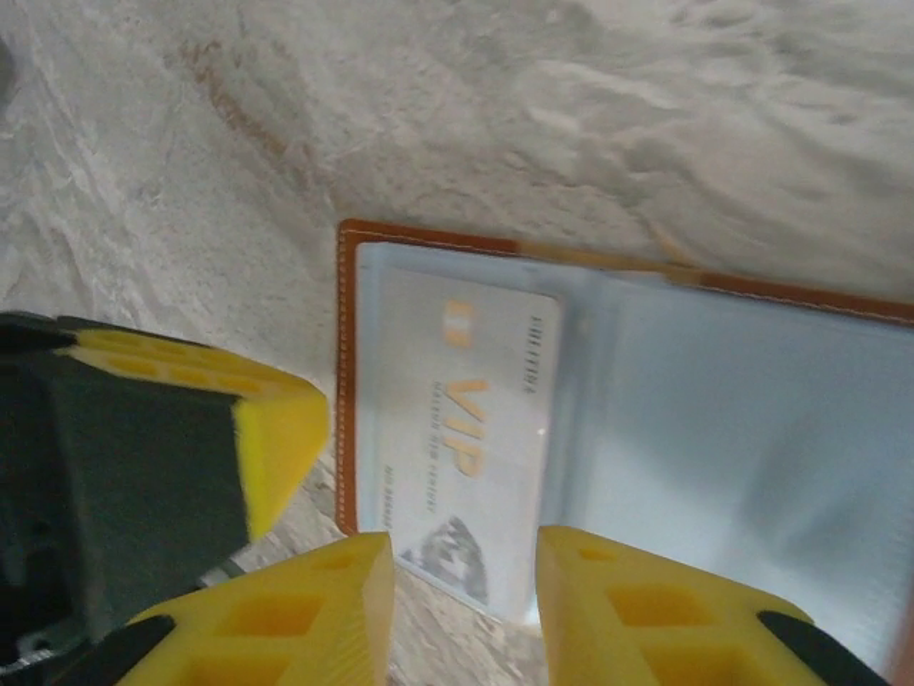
In the pointing direction, the distance still to close between the jaws and the whitish credit card at (467, 353) is 5.6 cm.
To point right at the whitish credit card at (467, 353), I need to shift 0.1 cm right and 1.0 cm up.
